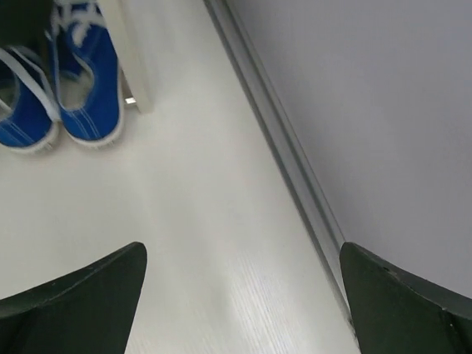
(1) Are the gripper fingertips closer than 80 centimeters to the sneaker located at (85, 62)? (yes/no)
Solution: yes
